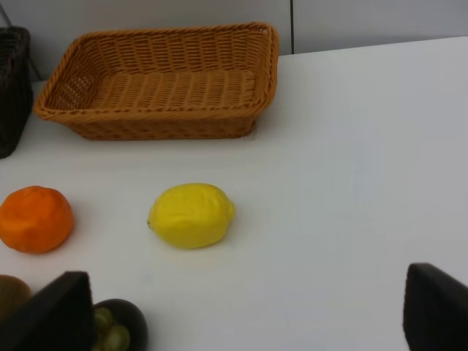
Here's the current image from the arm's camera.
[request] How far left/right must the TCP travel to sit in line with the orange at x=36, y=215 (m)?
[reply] left: 0.196
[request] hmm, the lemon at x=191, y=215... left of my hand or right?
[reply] left
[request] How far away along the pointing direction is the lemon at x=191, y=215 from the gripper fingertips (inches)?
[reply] 10.9
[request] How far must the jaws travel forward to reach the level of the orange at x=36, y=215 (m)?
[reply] 0.292
